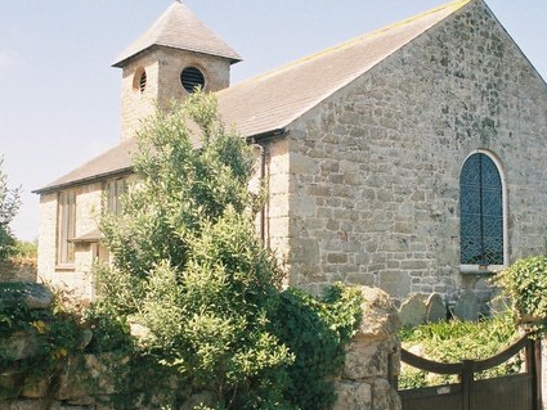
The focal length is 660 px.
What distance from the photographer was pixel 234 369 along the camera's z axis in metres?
5.75

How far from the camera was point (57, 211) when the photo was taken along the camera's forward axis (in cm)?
2199

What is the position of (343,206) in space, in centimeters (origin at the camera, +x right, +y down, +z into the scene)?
(131, 2, 1241)

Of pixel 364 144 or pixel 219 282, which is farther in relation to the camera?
pixel 364 144

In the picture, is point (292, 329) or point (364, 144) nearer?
point (292, 329)

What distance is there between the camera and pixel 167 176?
7.06 meters

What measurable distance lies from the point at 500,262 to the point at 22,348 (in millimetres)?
12170

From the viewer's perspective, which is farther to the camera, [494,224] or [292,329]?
[494,224]

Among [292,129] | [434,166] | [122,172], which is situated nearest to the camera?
[292,129]

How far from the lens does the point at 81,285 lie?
18.6 m

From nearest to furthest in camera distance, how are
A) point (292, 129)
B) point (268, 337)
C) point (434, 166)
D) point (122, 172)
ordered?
point (268, 337), point (292, 129), point (434, 166), point (122, 172)

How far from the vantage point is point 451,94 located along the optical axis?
14.3 metres

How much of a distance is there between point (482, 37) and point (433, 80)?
2118 mm

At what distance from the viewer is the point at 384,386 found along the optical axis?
6.82 metres

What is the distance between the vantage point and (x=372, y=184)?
506 inches

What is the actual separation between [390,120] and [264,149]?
2844mm

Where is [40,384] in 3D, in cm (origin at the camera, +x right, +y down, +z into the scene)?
(-182, 141, 531)

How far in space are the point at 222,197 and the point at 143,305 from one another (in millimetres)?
1360

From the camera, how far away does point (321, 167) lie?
12158 mm

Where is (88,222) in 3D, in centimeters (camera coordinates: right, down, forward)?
(-540, 52, 1966)

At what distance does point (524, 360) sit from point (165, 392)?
5120 millimetres

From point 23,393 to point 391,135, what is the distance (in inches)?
376

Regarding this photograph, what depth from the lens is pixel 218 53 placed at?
23.7 meters
